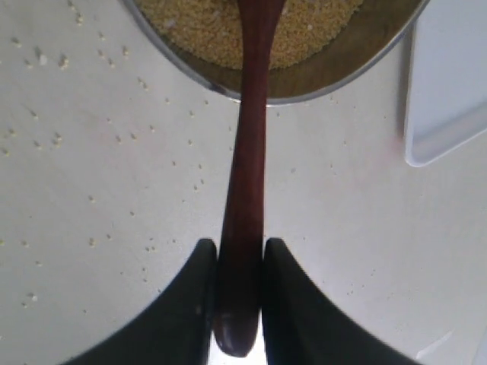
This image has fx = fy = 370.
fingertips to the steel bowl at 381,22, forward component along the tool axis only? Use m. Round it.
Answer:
0.07 meters
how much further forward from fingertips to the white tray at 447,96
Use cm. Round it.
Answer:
21 centimeters
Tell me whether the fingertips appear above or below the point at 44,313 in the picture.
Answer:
above
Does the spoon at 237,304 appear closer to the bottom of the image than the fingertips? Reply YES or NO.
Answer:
YES
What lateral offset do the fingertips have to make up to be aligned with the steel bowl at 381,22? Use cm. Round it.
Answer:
right: 6 centimeters
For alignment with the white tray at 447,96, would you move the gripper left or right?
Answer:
right
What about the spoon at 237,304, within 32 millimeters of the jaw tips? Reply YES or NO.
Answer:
YES
